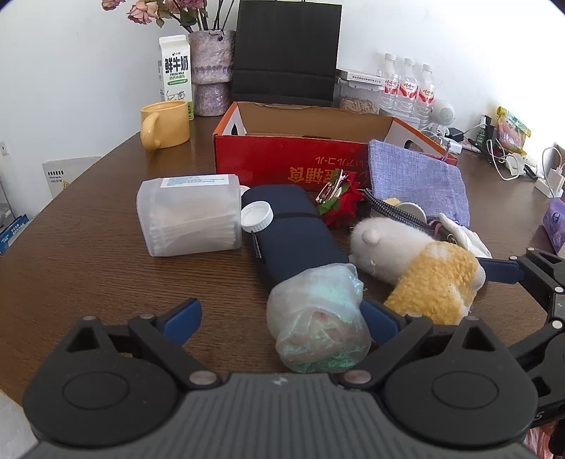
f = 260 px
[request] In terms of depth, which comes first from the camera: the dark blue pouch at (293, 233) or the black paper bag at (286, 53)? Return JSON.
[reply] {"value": "dark blue pouch"}
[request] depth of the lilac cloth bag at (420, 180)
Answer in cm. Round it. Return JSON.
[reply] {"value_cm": 29}
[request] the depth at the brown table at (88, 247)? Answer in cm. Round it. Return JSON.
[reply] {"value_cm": 22}
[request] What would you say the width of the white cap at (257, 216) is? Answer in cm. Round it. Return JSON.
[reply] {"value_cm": 3}
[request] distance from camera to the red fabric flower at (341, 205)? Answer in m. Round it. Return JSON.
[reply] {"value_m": 0.25}
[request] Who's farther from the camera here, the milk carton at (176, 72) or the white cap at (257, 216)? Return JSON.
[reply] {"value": "milk carton"}
